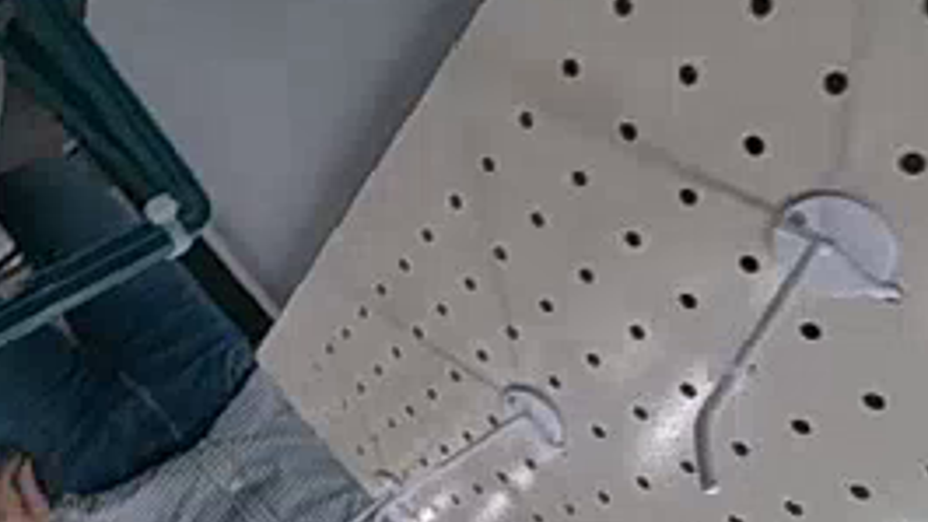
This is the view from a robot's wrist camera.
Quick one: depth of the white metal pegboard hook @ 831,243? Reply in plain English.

Approximately 220 millimetres.

